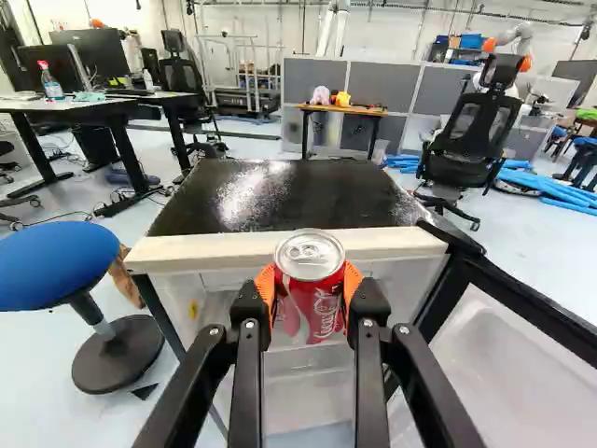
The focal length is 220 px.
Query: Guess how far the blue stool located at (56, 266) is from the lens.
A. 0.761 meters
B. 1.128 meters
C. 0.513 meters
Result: C
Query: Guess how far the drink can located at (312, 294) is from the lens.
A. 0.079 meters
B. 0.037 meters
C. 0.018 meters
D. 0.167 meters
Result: D
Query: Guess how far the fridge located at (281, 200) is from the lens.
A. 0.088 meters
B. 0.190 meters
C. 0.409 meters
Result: C
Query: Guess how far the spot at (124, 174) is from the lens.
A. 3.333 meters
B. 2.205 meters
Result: B
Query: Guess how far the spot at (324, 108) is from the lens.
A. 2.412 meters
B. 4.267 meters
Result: A
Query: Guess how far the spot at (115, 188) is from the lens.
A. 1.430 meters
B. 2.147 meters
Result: B
